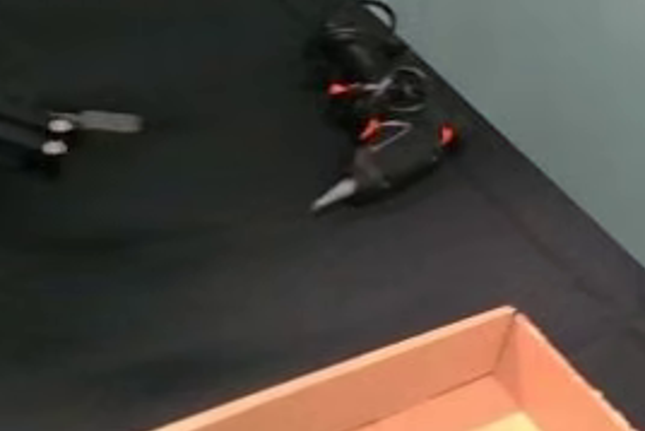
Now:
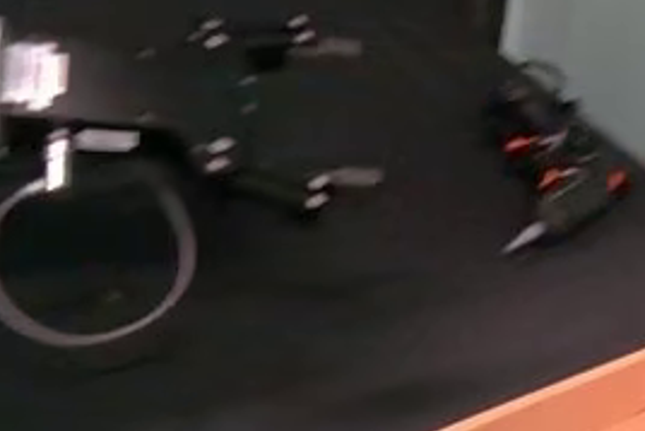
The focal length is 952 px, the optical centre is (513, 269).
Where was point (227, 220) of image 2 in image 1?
out of view
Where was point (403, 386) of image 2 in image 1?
[168, 360]
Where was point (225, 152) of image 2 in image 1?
out of view
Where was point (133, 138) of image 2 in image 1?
out of view
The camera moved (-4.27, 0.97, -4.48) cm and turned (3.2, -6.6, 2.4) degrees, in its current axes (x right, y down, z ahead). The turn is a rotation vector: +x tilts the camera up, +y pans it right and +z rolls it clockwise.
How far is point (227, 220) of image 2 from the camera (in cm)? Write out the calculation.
In image 1: out of view, so can't triangulate
Depth ≈ 51.9 cm
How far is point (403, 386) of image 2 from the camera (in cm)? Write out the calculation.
In image 1: (168, 360)
Lens distortion: small
Without the rotation = (168, 360) rotated by (-3.2, 6.6, -2.4) degrees = (291, 422)
Disparity in x = 291 - 403 = -112 px
Pixels from centre = 291 - 513 = -222 px
Depth = (focal length × move right - pixels from centre × move ahead) / disparity = (952 × (-4.27) - (-222) × (-4.48)) / (-112) = (-4065.04 - 994.56) / (-112) = -5059.6 / (-112) = 45.2 cm
